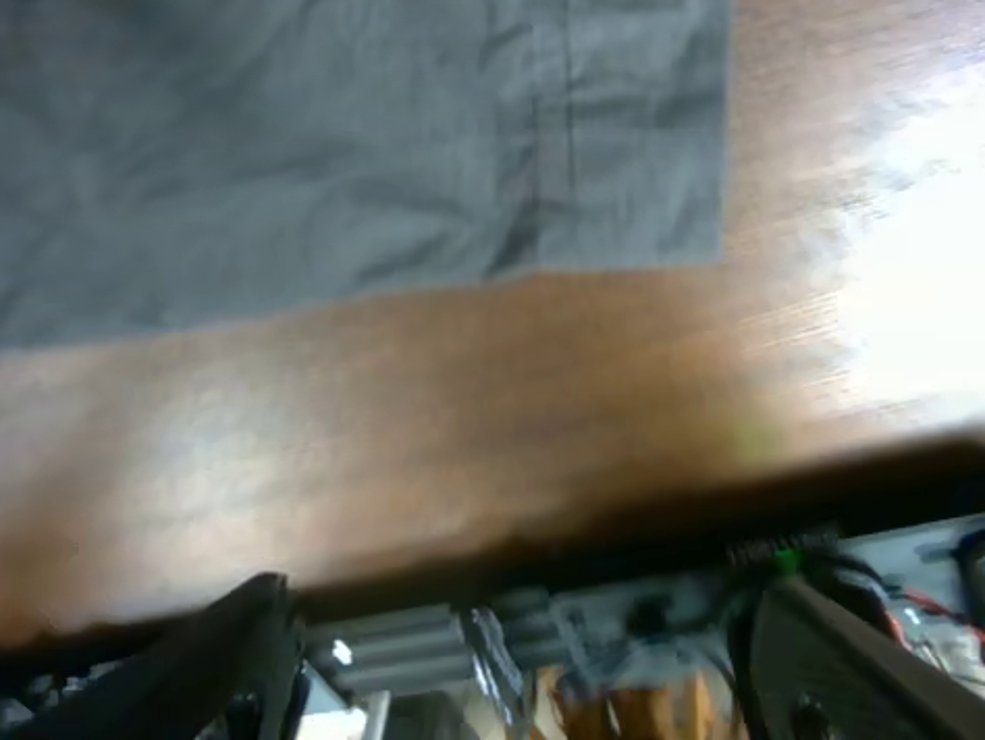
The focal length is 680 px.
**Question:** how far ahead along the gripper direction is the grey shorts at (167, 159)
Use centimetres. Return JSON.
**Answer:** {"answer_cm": 14.9}

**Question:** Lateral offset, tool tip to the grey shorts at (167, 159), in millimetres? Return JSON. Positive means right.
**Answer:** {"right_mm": -115}

